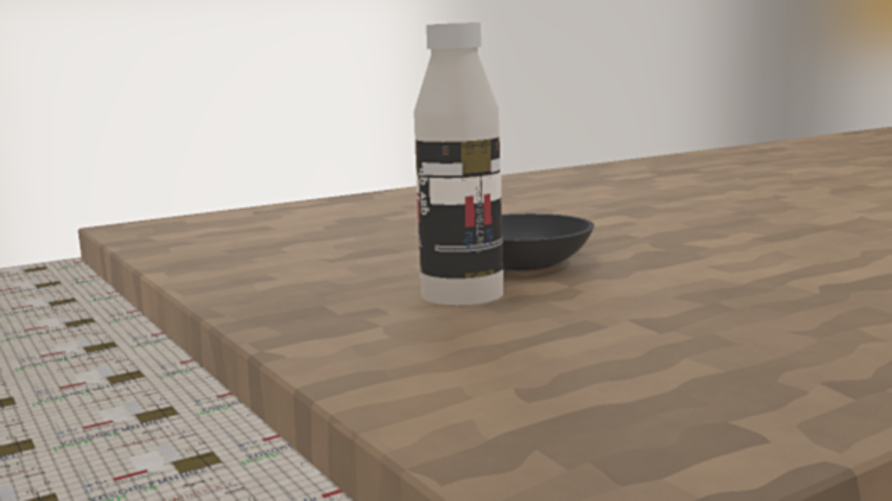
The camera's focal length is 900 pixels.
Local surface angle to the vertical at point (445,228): 0 degrees
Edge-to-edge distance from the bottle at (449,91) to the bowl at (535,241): 13 millimetres
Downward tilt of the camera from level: 12 degrees
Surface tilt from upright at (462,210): 0 degrees
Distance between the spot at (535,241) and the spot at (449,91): 115 millimetres
